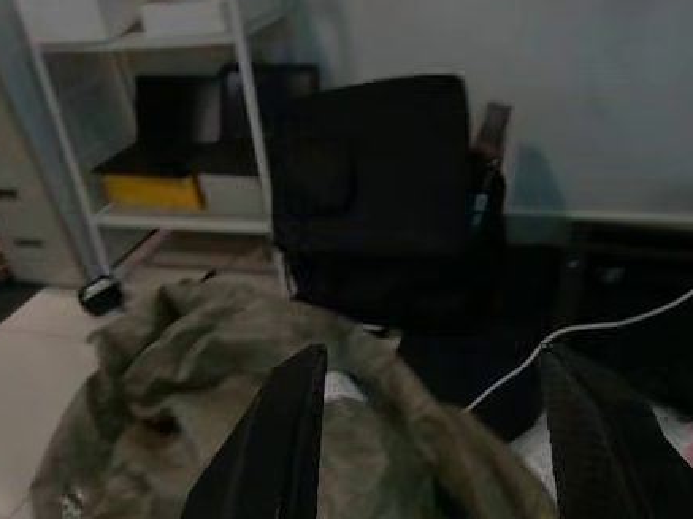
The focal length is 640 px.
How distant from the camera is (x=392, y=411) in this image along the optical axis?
0.62 m

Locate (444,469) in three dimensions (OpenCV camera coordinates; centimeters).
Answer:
(9.4, 19.9, 60.2)

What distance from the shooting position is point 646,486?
7.3cm

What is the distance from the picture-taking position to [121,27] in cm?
137.0

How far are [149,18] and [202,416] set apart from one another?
992mm

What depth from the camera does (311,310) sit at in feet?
2.19

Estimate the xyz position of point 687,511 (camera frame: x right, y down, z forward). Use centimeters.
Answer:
(3.8, 2.8, 6.9)

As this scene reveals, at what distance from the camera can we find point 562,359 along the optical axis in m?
0.10

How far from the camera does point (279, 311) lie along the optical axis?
65.4 centimetres

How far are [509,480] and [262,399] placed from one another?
0.57 m

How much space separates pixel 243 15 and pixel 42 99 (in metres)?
0.57

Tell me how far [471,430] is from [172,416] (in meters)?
0.29

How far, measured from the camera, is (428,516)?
1.848 feet

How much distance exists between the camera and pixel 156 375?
618 millimetres

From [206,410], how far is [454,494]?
243 millimetres

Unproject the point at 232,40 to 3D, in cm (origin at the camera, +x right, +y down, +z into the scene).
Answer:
(-21.9, -42.1, 126.0)

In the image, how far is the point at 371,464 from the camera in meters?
0.56

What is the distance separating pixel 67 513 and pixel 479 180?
2.736 ft
